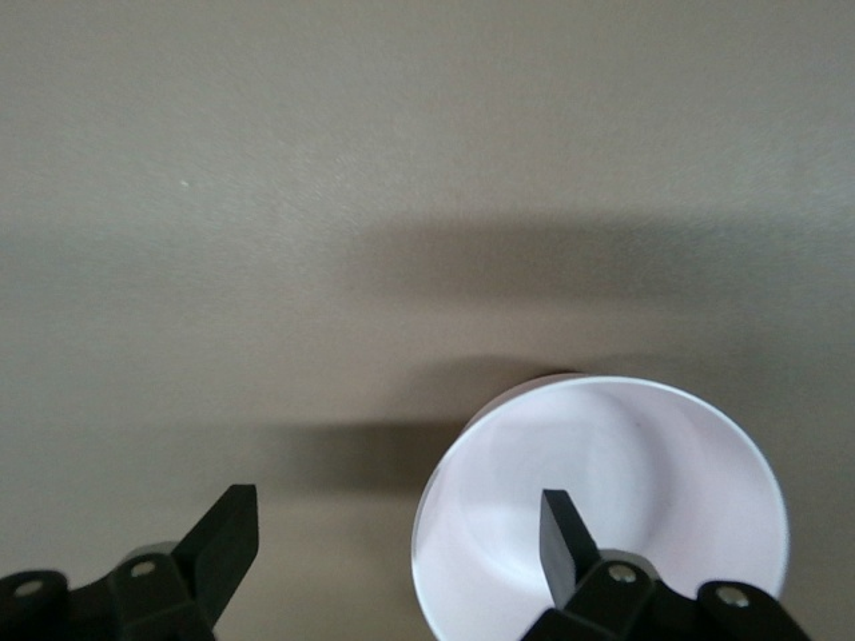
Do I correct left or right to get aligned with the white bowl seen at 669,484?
right
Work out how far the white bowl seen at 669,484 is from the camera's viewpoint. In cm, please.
20.1
